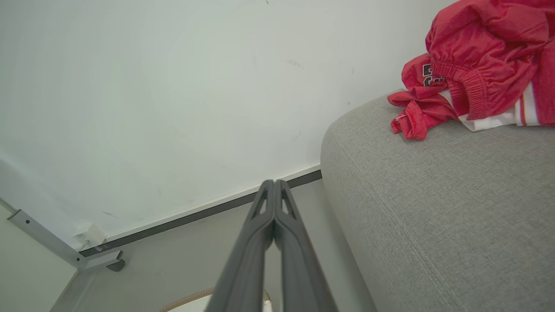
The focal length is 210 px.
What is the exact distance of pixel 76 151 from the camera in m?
0.710

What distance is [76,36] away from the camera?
0.532m

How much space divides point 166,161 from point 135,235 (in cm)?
43.7

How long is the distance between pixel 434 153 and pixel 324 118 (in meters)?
0.487

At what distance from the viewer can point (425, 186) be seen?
0.773ft

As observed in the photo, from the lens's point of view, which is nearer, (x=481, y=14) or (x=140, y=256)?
(x=481, y=14)

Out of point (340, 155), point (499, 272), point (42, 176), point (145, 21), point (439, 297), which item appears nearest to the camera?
point (499, 272)

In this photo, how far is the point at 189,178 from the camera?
80.7 centimetres

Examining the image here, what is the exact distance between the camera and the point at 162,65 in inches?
23.31

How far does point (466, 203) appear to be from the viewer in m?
0.200

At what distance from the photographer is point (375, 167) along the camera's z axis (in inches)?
11.90

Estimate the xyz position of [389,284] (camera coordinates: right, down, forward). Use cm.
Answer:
(13.0, 12.8, 23.6)

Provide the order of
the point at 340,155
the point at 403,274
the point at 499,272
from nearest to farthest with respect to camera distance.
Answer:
1. the point at 499,272
2. the point at 403,274
3. the point at 340,155

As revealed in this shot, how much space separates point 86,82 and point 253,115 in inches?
19.62

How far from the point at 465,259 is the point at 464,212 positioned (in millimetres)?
47

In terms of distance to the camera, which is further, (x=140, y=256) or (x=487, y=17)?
(x=140, y=256)

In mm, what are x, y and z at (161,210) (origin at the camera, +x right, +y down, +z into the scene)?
(-480, 160, 884)

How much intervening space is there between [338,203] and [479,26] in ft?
0.979

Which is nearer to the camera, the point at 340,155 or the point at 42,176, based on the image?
the point at 340,155

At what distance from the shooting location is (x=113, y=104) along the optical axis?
637 mm

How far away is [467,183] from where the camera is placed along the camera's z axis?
0.691 feet

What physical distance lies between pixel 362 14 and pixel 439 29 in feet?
1.342

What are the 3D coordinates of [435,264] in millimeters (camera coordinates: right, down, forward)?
(150, 87, 191)
